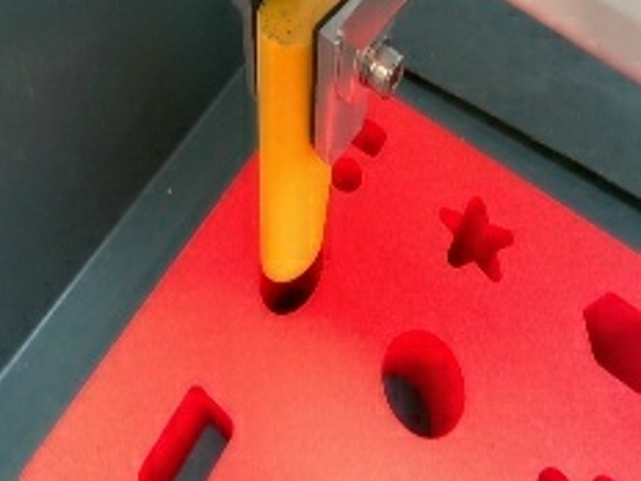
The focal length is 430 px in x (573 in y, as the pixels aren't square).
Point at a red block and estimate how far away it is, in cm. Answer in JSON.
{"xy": [515, 427], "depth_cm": 17.7}
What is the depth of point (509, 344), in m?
0.193
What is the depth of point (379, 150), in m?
0.256
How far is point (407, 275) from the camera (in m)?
0.208
